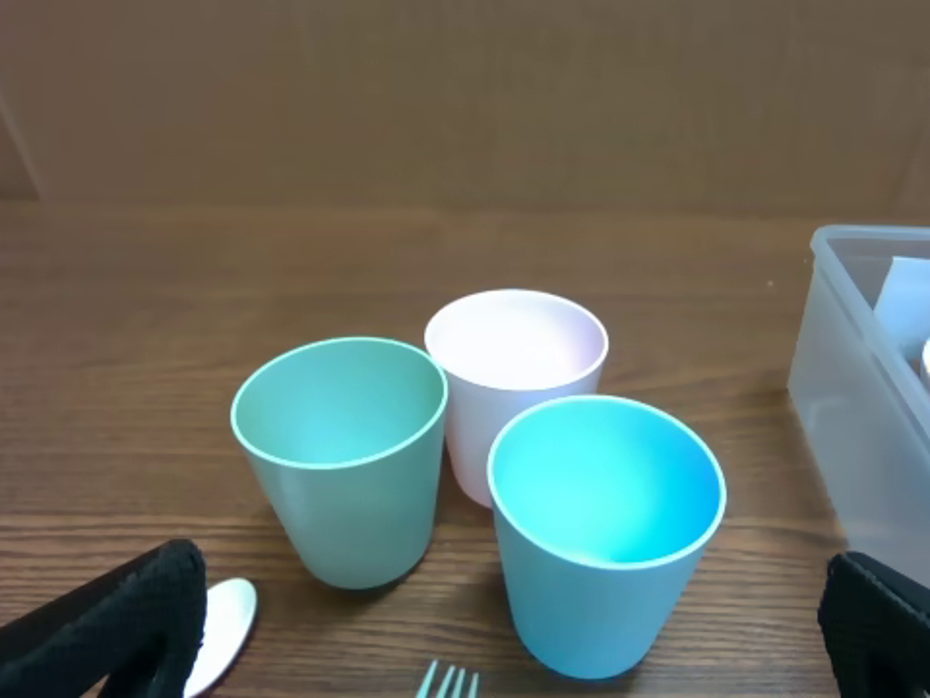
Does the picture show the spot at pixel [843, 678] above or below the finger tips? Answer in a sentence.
In the picture, the spot at pixel [843, 678] is below the finger tips.

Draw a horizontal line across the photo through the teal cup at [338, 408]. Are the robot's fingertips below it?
Yes.

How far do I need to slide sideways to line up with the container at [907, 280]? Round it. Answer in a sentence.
Centering the tool tip on the container at [907, 280] calls for a sideways translation of 21cm right.

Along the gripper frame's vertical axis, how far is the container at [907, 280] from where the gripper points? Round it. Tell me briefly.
Move the gripper 4cm down.

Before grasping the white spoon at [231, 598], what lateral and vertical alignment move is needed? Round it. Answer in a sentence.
To center the white spoon at [231, 598] on the tool axis, the gripper moves 11cm left and 13cm down.

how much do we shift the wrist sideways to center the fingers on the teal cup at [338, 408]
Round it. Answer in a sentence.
To line the gripper up with the teal cup at [338, 408], it needs to move 8cm left.

